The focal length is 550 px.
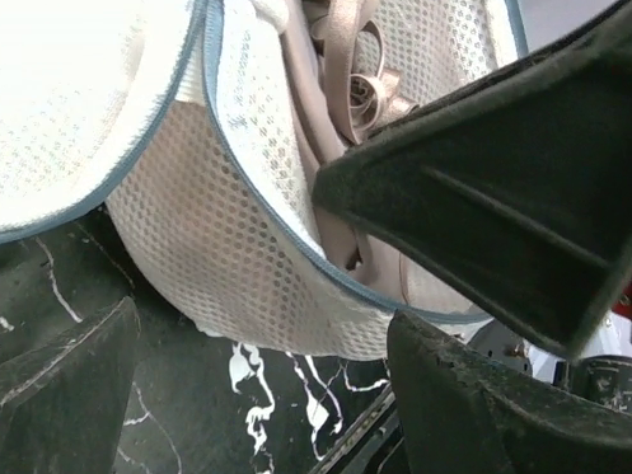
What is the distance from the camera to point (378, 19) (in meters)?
0.256

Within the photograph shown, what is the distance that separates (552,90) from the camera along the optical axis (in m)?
0.116

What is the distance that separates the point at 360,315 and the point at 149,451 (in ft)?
0.446

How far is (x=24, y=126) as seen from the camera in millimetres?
163

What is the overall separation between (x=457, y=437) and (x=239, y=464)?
8.17 inches

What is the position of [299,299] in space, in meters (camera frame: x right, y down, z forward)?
(-0.006, 0.021, 0.181)

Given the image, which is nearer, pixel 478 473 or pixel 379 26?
pixel 478 473

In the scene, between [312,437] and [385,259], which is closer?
[385,259]

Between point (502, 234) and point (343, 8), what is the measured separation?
11.5 centimetres

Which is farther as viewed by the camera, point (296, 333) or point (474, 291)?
point (296, 333)

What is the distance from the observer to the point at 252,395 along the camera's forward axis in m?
0.284

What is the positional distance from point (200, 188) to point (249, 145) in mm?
34

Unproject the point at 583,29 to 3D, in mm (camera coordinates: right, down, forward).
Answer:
(53, -41, 116)

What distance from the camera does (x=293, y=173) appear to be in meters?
0.159

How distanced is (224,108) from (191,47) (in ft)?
0.064

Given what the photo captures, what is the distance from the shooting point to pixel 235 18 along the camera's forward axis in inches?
5.92

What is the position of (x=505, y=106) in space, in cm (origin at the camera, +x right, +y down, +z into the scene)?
(4.0, -2.8, 12.3)

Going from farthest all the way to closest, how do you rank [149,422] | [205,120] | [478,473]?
[149,422] → [205,120] → [478,473]

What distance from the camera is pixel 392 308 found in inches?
6.50

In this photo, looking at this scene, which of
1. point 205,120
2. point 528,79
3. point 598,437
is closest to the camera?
point 598,437

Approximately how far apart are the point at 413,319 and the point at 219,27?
9.3 centimetres

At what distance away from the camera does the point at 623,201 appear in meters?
0.115

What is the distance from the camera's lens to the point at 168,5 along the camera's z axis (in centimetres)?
14.9
